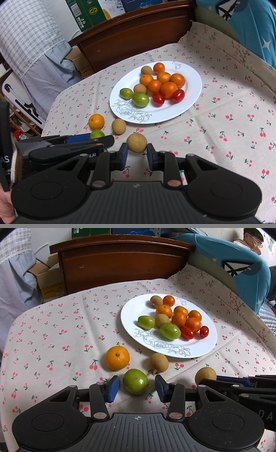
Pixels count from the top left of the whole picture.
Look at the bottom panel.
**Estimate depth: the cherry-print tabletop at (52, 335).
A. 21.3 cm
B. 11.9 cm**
A

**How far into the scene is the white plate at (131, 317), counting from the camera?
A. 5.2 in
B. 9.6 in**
B

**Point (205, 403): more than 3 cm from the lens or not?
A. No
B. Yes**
B

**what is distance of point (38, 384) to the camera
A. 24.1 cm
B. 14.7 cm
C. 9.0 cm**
B

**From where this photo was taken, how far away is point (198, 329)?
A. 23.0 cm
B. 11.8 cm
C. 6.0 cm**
A

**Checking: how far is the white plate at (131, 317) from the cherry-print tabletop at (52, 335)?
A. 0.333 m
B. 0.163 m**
B

